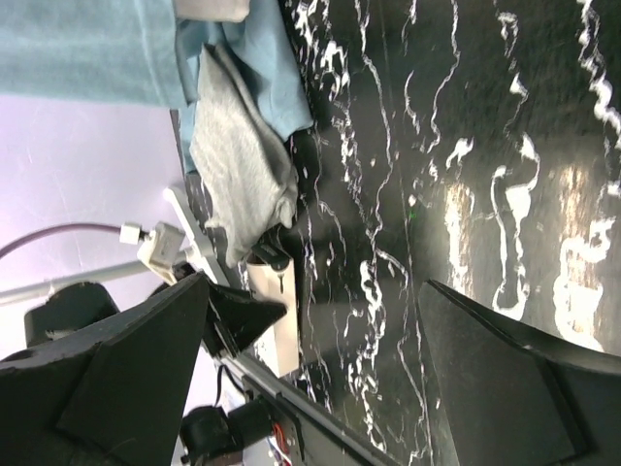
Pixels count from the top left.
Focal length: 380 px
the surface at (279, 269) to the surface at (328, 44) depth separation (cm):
12.4
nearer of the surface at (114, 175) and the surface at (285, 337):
surface at (285, 337)
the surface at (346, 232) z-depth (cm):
35.6
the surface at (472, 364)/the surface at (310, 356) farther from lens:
surface at (310, 356)
